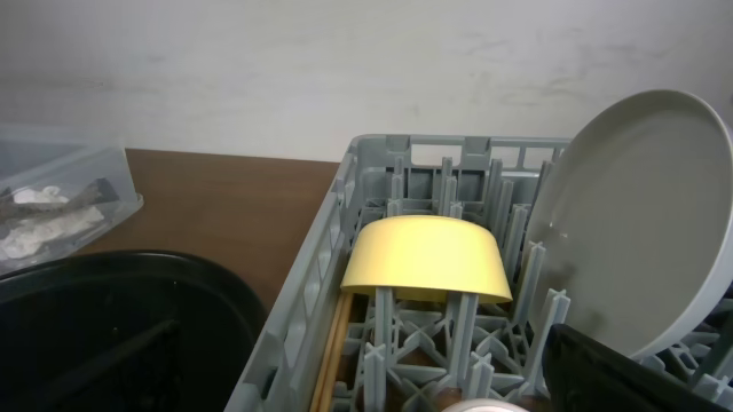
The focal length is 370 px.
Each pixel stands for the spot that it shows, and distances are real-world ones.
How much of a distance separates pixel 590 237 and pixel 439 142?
215 millimetres

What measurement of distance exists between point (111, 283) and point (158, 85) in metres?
0.428

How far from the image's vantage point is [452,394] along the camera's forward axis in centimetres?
25.2

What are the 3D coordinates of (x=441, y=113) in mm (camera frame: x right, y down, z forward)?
(122, -142, 579)

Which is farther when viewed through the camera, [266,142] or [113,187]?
[266,142]

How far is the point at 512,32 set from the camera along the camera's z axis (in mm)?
508

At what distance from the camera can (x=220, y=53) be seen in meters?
0.612

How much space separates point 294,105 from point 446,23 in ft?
0.883

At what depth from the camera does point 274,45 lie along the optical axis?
58.7 cm

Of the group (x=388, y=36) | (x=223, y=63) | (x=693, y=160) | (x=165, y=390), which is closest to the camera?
(x=165, y=390)

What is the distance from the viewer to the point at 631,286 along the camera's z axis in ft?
0.777

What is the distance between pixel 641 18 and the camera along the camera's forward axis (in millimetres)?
470

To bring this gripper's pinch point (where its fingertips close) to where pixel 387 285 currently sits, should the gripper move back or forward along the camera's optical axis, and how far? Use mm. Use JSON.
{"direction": "forward", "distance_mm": 130}

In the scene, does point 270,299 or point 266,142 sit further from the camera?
point 266,142

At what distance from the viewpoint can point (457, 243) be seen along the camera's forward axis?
9.03 inches

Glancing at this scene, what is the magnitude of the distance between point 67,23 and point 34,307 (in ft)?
1.814

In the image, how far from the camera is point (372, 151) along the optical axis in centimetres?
46.6

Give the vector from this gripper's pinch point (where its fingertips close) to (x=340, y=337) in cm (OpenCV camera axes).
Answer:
(-1.7, 6.8, 19.5)

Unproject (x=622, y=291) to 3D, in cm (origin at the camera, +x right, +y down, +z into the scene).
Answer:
(17.1, 5.7, 24.3)

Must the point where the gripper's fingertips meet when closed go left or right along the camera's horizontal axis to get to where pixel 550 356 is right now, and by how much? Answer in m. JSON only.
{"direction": "right", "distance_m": 0.047}

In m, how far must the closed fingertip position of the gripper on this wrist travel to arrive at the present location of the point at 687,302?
0.194

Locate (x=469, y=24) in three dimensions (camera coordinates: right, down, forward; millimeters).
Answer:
(147, -251, 515)

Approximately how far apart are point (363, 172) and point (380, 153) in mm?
32

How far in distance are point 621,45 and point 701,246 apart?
0.408m

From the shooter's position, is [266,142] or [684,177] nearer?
[684,177]

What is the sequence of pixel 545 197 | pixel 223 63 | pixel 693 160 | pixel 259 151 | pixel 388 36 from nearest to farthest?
pixel 693 160
pixel 545 197
pixel 388 36
pixel 223 63
pixel 259 151

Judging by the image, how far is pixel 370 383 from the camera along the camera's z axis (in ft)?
0.644
